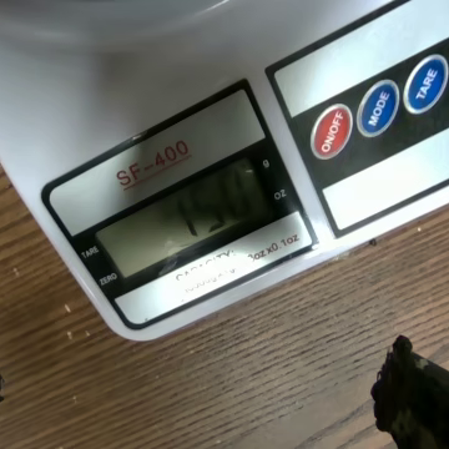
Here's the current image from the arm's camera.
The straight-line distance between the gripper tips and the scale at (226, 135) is 6 cm.
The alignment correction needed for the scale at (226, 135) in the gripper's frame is 1 cm to the right and 4 cm up.
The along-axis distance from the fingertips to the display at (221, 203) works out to 4 cm.
